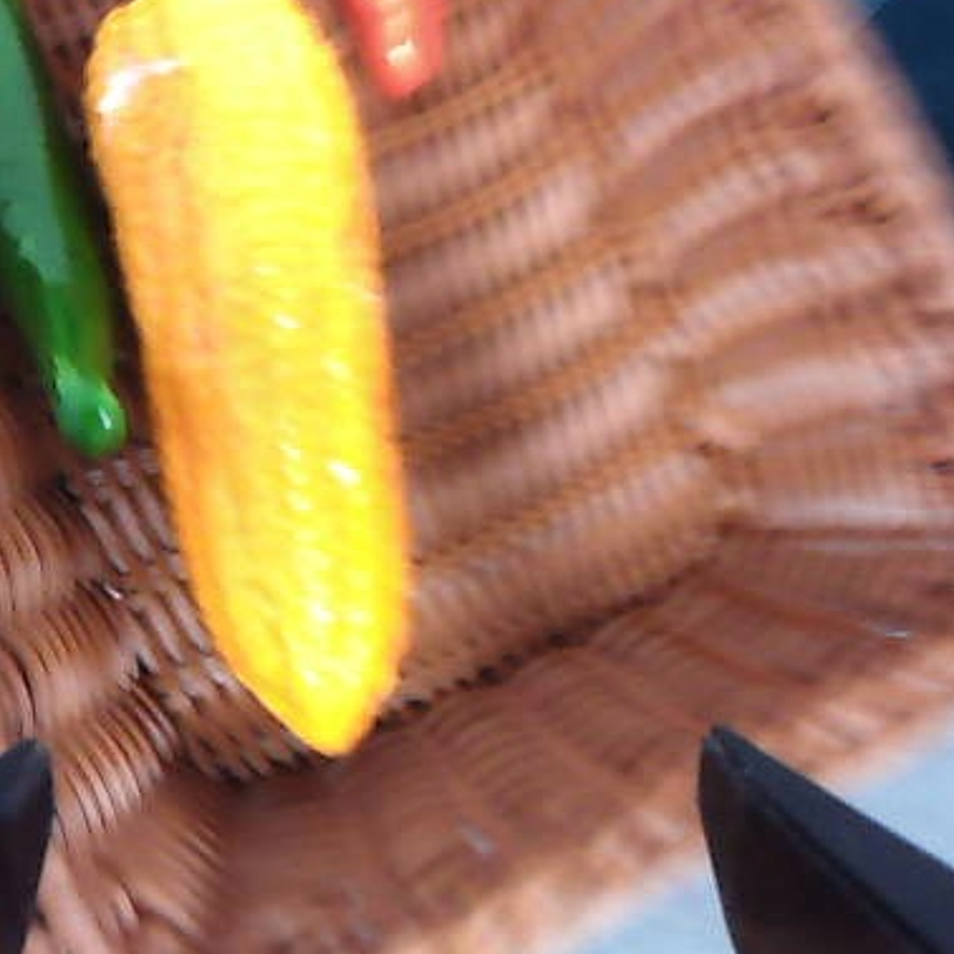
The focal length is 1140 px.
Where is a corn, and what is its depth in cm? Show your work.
Pixel: (228, 155)
Edge pixels: (146, 387), (388, 334)
Apparent span = sqrt((388 - 146)^2 + (387 - 334)^2) = 248 px
True span ≈ 4.4 cm
Distance from the camera = focal length * true span / apparent span = 1140 * 4.4 / 248 = 20.2 cm
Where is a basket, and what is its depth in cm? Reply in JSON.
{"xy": [740, 453], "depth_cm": 24.5}
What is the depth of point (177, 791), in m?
0.209
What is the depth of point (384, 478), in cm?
19.9
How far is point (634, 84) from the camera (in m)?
0.238
